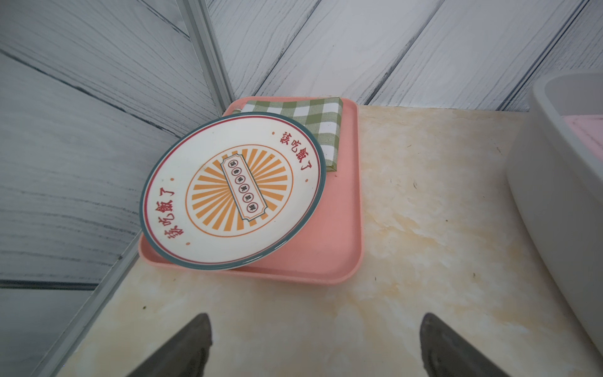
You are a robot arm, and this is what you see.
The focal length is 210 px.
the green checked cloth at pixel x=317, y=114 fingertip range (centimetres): 29
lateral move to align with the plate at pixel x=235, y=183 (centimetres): left by 8
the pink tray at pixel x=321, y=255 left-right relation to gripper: right
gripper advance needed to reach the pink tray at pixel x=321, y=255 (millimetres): 93
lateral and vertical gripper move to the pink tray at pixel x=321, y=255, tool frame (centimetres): right by 1 / down by 5
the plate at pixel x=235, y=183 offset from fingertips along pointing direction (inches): 6
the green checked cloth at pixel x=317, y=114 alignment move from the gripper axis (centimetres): right by 1 / up by 5
